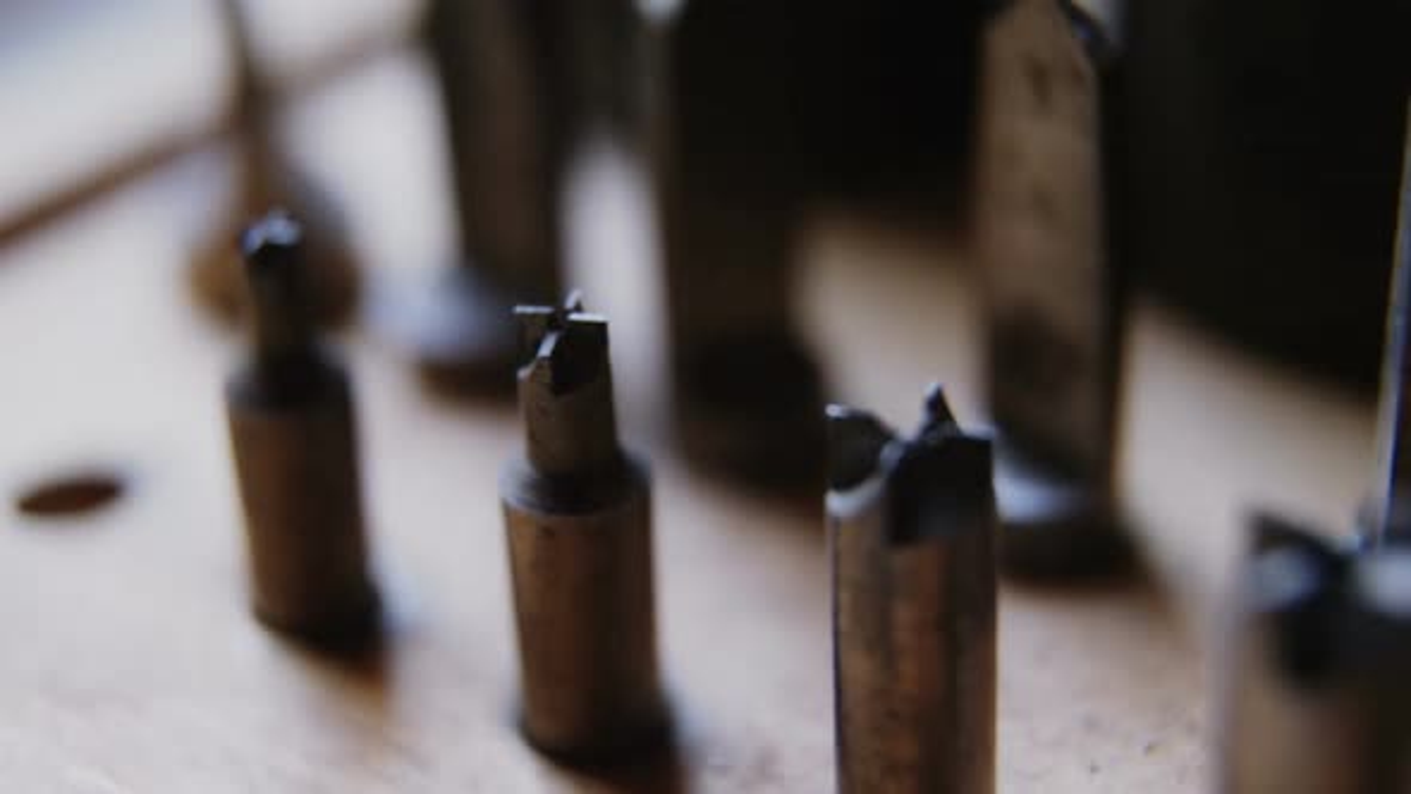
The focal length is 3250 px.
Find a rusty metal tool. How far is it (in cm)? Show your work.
Position in the image: (577, 551)
Opposite edges: (563, 307), (596, 756)
Span in the image = √((596 - 563)² + (756 - 307)²) = 450 px
Real span ≈ 4.2 cm
Distance from the camera = focal length × real span / span in the image = 3250 × 4.2 / 450 = 30.3 cm
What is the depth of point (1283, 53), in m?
0.355
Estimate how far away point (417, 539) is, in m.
0.352
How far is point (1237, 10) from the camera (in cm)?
35.8
